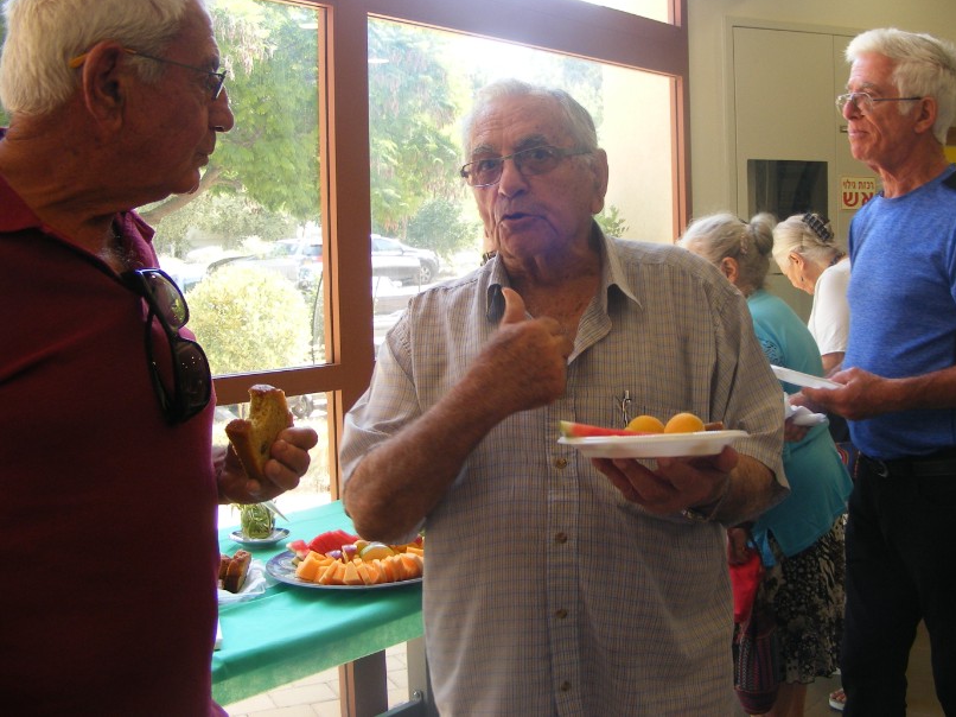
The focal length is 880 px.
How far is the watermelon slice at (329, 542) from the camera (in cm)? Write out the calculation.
Edge pixels: (307, 547), (356, 535)
Actual size ≈ 12.5 cm
Apparent size = √((356 - 307)² + (547 - 535)²) = 50 px
Depth = focal length · actual size / apparent size = 880 · 12.5 / 50 = 220.0 cm
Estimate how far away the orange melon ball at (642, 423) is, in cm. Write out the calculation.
Edge pixels: (627, 424), (664, 428)
Actual size ≈ 5.0 cm
Apparent size = √((664 - 627)² + (428 - 424)²) = 37 px
Depth = focal length · actual size / apparent size = 880 · 5.0 / 37 = 118.9 cm
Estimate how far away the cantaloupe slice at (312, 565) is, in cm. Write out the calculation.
Edge pixels: (316, 552), (305, 581)
Actual size ≈ 7.1 cm
Apparent size = √((316 - 305)² + (581 - 552)²) = 31 px
Depth = focal length · actual size / apparent size = 880 · 7.1 / 31 = 201.5 cm
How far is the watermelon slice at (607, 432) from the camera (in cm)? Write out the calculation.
Edge pixels: (560, 433), (648, 433)
Actual size ≈ 11.1 cm
Apparent size = 648 - 560 = 88 px
Depth = focal length · actual size / apparent size = 880 · 11.1 / 88 = 111.0 cm
